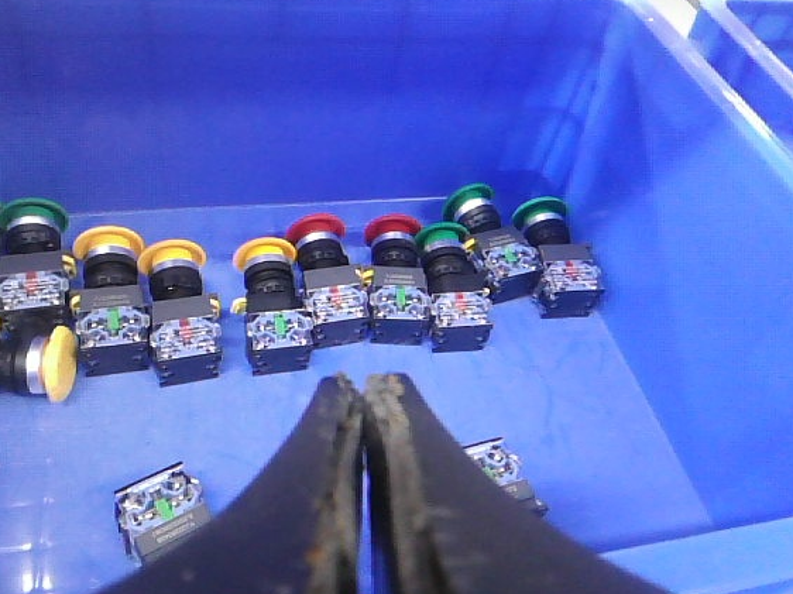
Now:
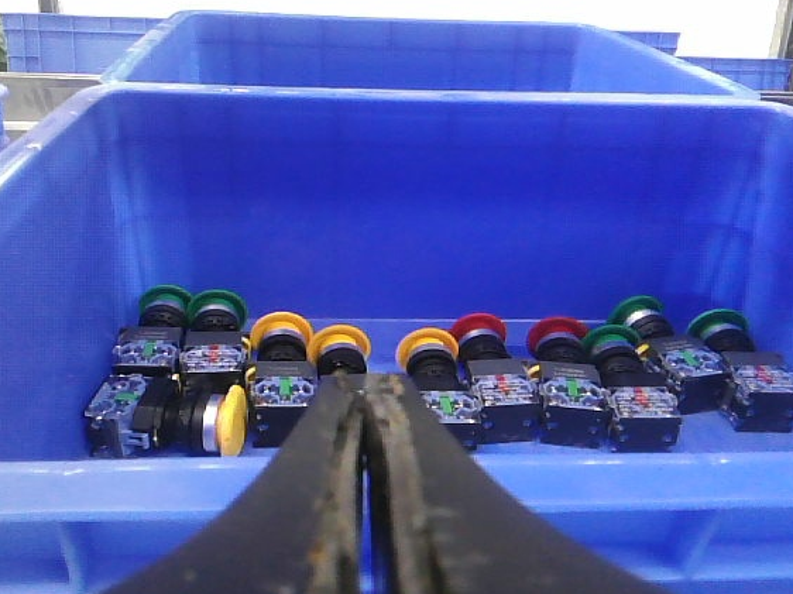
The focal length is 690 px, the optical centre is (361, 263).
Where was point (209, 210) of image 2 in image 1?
[4, 110]
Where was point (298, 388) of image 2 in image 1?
[128, 320]
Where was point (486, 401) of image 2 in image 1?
[319, 318]
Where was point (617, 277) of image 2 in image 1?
[456, 158]
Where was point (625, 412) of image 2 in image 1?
[445, 321]
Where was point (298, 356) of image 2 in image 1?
[128, 278]
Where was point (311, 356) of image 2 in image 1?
[141, 274]
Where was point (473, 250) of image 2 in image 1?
[312, 141]
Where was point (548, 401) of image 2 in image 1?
[377, 311]
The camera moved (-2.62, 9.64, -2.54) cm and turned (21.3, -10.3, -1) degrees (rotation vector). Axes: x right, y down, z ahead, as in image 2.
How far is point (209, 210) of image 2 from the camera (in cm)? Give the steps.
In image 1: (4, 110)
Lens distortion: small
Without the rotation = (4, 110) rotated by (-21.3, 10.3, 1) degrees = (154, 367)
Shift in y = 367 − 210 = 157 px
Pixels from centre = 367 − 263 = 104 px
Depth = (focal length × move down − pixels from centre × move ahead) / shift = (690 × 9.64 − 104 × (-2.54)) / 157 = (6651.6 − (-264.16)) / 157 = 6915.76 / 157 = 44.0 cm
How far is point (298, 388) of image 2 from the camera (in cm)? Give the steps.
In image 1: (128, 320)
Lens distortion: small
Without the rotation = (128, 320) rotated by (-21.3, 10.3, 1) degrees = (241, 588)
Shift in y = 588 − 388 = 200 px
Pixels from centre = 588 − 263 = 325 px
Depth = (focal length × move down − pixels from centre × move ahead) / shift = (690 × 9.64 − 325 × (-2.54)) / 200 = (6651.6 − (-825.5)) / 200 = 7477.1 / 200 = 37.4 cm
